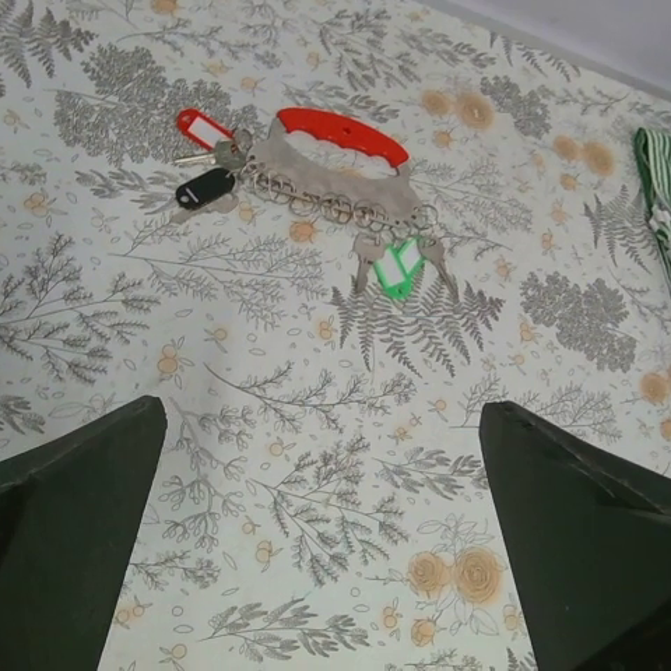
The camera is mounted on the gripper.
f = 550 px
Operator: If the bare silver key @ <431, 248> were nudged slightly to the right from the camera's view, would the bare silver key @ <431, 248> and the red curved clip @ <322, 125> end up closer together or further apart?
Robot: further apart
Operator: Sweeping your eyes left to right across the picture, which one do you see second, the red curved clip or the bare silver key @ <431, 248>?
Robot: the bare silver key
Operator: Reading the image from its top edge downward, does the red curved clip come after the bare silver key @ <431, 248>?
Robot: no
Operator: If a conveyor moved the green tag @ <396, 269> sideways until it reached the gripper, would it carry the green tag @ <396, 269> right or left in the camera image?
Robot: left
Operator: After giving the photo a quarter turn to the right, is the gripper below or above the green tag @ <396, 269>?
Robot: above
